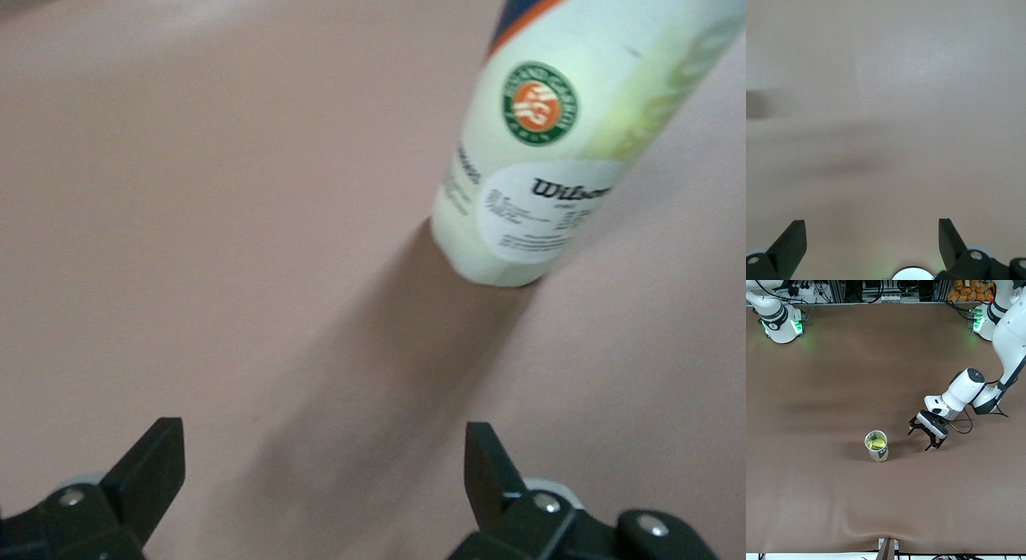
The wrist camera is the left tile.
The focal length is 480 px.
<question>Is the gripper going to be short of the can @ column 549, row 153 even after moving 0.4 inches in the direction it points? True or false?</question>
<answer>true</answer>
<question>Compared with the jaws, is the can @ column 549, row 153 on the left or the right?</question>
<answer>right</answer>
